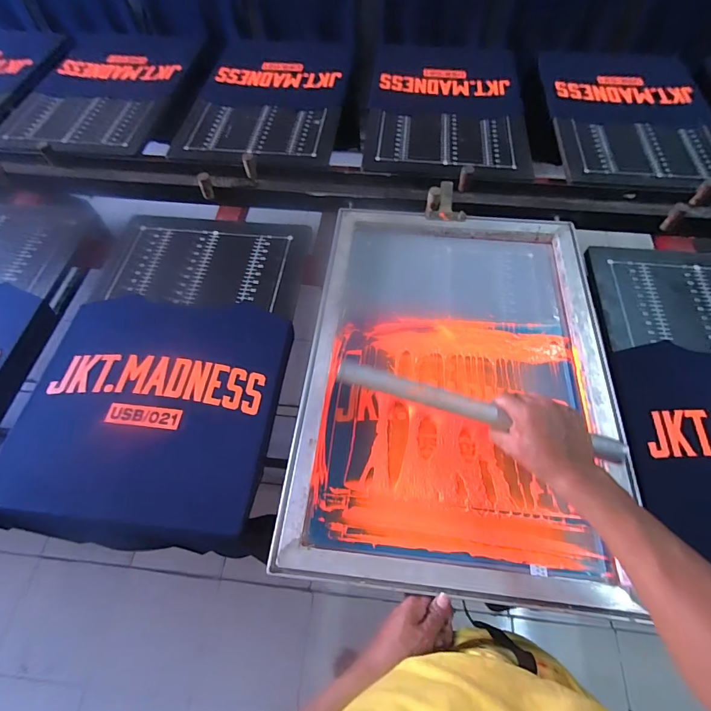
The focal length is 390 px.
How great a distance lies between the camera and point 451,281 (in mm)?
735

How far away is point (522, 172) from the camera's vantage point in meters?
0.868

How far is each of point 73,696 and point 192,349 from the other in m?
1.169

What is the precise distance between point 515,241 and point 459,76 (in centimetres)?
60.1

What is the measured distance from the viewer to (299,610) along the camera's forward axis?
1187mm

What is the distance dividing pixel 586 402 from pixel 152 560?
50.54 inches

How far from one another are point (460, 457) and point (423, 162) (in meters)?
0.681

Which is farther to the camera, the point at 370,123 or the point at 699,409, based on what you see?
the point at 370,123

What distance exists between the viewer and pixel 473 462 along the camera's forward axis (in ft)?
1.825

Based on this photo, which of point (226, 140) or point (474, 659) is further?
point (226, 140)

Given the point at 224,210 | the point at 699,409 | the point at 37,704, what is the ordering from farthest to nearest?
the point at 37,704 > the point at 224,210 > the point at 699,409

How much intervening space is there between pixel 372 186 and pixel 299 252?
24.0 centimetres

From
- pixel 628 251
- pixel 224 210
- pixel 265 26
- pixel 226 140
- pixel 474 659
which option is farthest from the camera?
pixel 265 26

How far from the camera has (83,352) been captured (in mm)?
673

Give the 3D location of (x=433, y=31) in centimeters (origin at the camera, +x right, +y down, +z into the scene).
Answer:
(28.1, -117.4, 140.5)

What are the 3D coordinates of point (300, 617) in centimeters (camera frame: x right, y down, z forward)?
(-16.8, 79.9, 118.1)

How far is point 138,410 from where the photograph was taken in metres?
0.616

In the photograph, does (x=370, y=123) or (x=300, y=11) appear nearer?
(x=370, y=123)

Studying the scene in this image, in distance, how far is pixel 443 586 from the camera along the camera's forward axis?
0.453 metres

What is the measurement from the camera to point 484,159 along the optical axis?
0.901 metres

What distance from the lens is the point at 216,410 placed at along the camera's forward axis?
61.6cm

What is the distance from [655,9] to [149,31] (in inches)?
71.60

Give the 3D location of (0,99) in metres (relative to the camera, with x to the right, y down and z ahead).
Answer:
(-0.944, -0.680, 1.032)
